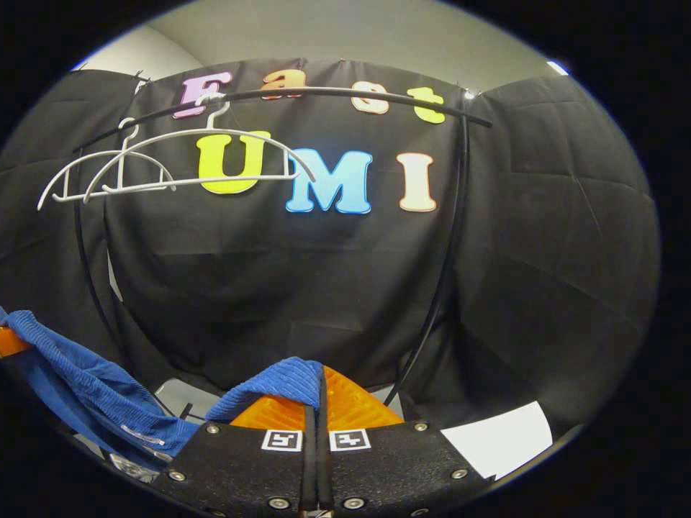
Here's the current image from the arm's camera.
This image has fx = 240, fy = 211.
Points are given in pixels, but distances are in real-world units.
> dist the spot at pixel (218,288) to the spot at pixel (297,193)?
54.7 cm
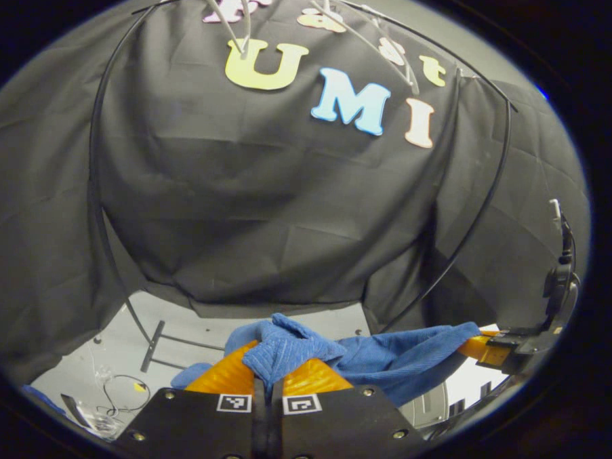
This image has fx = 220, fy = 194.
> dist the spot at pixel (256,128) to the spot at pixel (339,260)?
75.3 cm
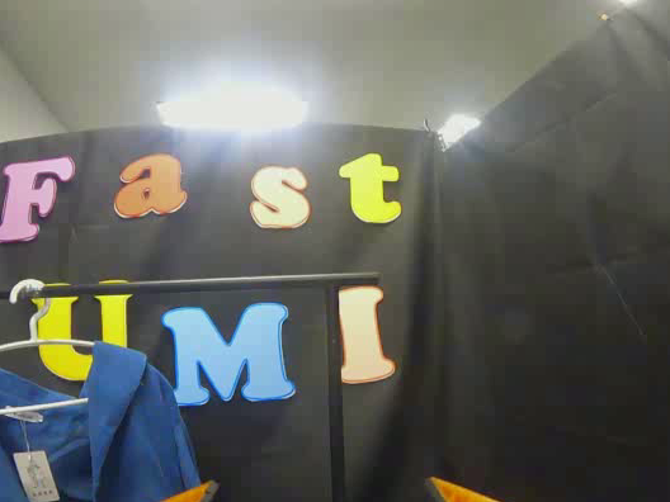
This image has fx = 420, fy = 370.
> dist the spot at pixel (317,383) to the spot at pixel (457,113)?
276.1 cm
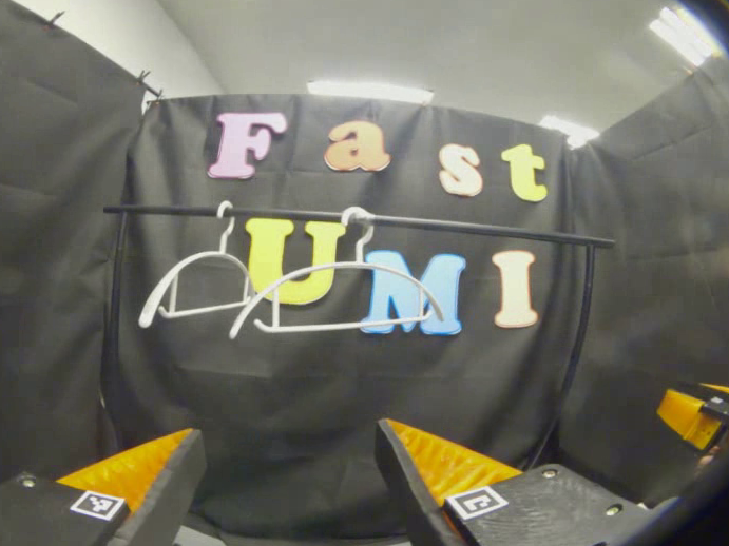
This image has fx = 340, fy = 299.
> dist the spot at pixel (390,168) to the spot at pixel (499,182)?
42.9 cm
